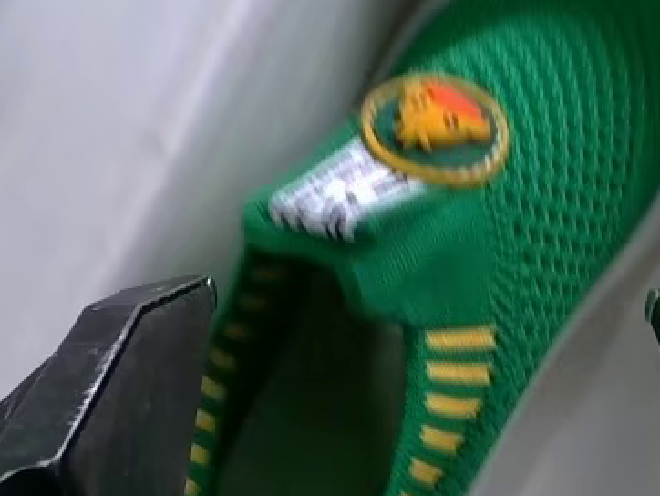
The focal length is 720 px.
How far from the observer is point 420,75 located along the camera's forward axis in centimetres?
12.9

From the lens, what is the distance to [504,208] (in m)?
0.121

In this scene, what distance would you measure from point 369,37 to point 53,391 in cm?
10.7

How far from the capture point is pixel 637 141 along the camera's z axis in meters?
0.124

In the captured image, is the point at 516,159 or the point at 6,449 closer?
the point at 6,449

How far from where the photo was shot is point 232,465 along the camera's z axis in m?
0.126

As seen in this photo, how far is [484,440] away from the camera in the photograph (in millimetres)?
117

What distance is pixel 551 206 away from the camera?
12.2 cm

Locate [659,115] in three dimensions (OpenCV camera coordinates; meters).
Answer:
(0.058, -0.023, 0.124)

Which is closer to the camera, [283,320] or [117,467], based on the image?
[117,467]

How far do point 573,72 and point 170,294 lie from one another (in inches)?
3.22

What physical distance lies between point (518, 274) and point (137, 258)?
0.066 meters

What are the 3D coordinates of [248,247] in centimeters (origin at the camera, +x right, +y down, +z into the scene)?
(-1.4, 0.0, 12.6)

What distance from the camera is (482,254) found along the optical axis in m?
0.120

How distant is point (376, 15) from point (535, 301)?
69 mm

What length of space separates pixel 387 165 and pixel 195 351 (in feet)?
0.150

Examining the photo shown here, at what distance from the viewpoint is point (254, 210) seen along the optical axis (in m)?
0.123

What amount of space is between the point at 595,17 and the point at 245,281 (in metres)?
0.079

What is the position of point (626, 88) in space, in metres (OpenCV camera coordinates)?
(0.052, -0.028, 0.124)

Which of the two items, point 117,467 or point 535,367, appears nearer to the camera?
point 117,467

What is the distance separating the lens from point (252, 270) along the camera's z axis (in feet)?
0.416
